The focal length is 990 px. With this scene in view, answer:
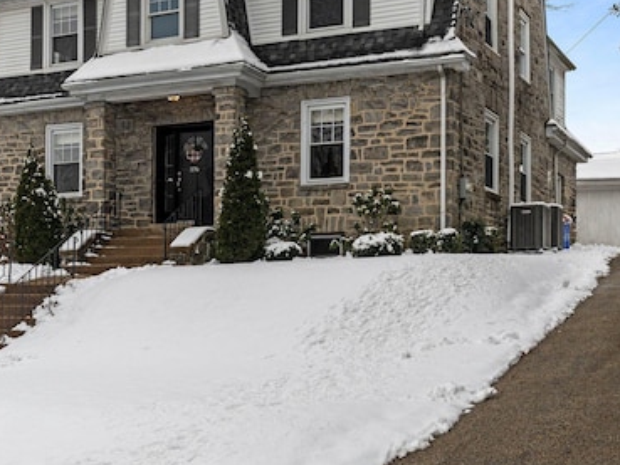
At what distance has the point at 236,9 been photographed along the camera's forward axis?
59.1ft

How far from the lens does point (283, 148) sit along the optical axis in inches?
698

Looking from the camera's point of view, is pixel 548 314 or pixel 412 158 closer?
pixel 548 314

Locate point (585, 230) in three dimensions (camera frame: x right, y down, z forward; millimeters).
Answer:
(7607, -63, 28199)

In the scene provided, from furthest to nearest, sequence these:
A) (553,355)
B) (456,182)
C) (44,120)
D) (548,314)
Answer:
1. (44,120)
2. (456,182)
3. (548,314)
4. (553,355)

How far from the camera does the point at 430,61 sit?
53.9 ft

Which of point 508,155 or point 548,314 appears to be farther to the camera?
point 508,155

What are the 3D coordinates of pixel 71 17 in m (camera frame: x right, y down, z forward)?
(-4.98, -4.50, 20.18)

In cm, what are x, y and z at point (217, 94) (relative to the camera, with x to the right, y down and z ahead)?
(-162, -242, 1716)

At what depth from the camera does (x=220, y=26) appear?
57.8 feet

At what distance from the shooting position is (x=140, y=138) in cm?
1888

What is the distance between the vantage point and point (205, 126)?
18.7 metres

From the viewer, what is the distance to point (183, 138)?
18.9 meters

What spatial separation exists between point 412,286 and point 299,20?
6.82 meters

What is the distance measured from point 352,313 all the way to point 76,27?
35.4 ft

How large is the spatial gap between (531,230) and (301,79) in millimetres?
5369

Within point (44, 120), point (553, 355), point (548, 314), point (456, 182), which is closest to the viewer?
point (553, 355)

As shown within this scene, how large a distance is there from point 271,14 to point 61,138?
502 cm

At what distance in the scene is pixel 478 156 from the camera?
1821 centimetres

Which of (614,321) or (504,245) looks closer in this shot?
(614,321)

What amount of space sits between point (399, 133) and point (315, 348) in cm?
663

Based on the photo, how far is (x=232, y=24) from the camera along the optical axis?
701 inches

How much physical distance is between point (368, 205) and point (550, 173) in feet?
27.8
